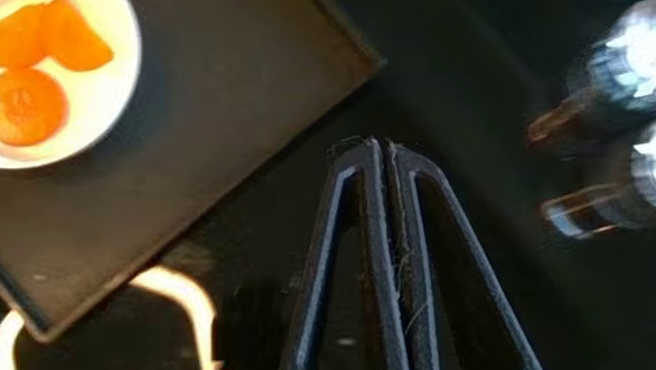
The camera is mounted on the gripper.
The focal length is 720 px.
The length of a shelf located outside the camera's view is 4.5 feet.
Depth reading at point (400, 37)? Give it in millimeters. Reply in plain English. The camera is separated from point (400, 37) by 448 mm.
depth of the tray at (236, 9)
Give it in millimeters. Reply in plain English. In camera coordinates, the tray at (236, 9) has a depth of 431 mm.
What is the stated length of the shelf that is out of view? The stated length of the shelf is 4.5 feet.
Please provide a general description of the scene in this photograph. The photograph shows a dark surface seen from above, with a pair of dark gripper fingers extending from the lower edge. At the left is a dark, flat, tray-like object with a white bowl holding orange pieces, and a pale curved shape lies below it. Blurred, shiny objects that appear partly transparent are visible at the right edge.
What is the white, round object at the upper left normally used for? Holding or serving food.
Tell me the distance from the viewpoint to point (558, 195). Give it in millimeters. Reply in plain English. From the look of it, point (558, 195) is 441 mm from the camera.
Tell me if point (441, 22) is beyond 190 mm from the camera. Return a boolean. True
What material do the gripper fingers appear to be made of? The gripper fingers appear to be made of dark plastic.
